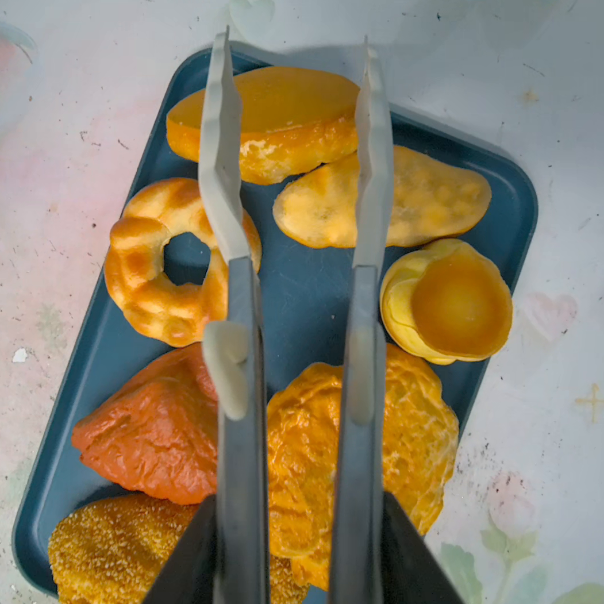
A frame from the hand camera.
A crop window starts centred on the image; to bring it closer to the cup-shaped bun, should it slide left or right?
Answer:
right
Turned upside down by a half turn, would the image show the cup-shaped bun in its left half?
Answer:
yes
